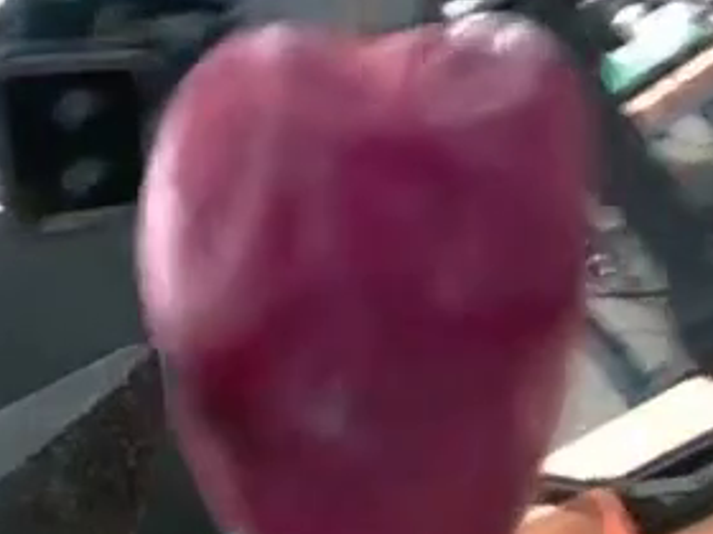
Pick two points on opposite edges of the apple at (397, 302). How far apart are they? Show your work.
Real size: about 5.2 cm
Endpoints: (143, 302), (581, 302)
Size in the image = 581 - 143 = 438 px
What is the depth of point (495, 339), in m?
0.090
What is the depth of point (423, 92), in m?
0.090
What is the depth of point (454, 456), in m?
0.094
